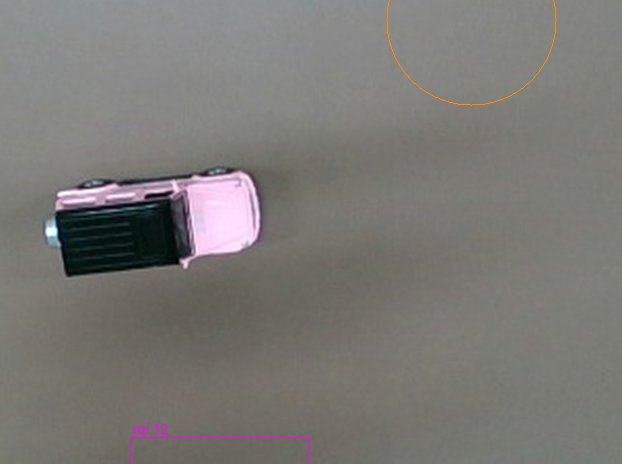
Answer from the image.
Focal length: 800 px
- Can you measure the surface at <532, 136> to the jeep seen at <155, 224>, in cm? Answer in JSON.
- {"answer_cm": 25.3}
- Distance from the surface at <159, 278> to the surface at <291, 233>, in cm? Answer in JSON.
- {"answer_cm": 9.4}
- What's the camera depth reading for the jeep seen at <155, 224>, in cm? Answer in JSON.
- {"answer_cm": 47.5}
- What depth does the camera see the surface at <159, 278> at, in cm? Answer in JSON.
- {"answer_cm": 53.8}
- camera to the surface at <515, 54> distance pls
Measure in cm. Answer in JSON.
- {"answer_cm": 51.8}
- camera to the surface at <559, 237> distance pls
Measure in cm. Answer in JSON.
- {"answer_cm": 55.7}
